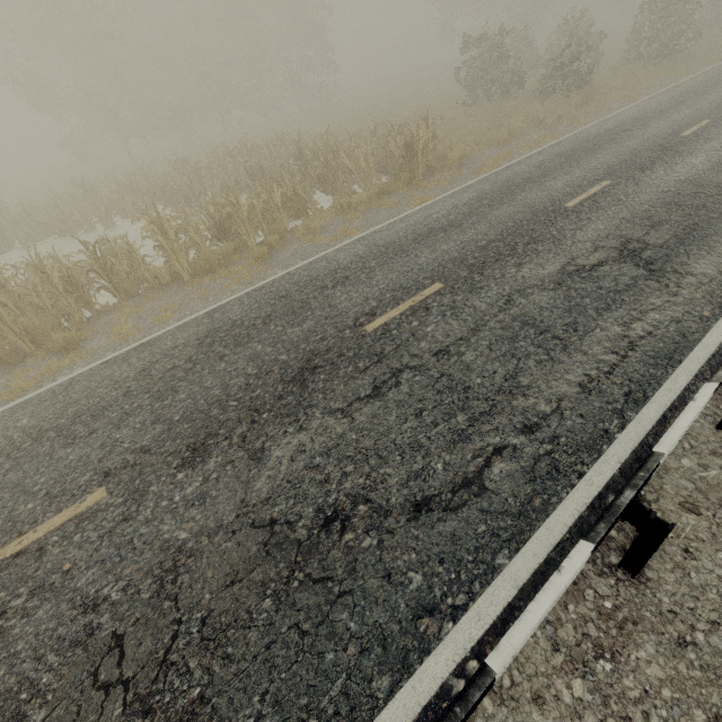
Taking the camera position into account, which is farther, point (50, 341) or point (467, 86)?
point (467, 86)

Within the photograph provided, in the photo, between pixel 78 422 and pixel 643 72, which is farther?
pixel 643 72

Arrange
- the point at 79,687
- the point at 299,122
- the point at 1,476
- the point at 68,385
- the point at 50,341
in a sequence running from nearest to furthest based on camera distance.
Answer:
the point at 79,687 < the point at 1,476 < the point at 68,385 < the point at 50,341 < the point at 299,122

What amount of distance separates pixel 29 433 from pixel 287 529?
15.8ft

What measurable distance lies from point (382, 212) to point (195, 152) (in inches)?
1000

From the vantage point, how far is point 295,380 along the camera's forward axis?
5.25 m

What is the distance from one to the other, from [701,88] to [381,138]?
42.0 feet

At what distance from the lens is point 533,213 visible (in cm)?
814

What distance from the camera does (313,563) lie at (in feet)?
10.9

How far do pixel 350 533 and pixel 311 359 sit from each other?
9.06ft

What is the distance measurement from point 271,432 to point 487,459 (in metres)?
2.60

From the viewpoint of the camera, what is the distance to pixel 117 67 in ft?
79.2

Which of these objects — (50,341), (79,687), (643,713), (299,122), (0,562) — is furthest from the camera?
(299,122)

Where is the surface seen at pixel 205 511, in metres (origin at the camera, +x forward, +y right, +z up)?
(3.89, -1.67, -1.62)

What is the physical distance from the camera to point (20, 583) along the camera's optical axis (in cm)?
364

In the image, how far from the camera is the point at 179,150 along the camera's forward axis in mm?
31500

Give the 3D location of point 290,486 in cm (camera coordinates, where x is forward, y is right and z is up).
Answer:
(394, -77, -137)

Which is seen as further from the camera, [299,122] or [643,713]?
[299,122]

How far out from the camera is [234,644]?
296 centimetres

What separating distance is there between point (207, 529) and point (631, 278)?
692cm

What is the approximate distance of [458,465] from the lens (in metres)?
3.81

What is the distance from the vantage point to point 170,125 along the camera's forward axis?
30.6 meters
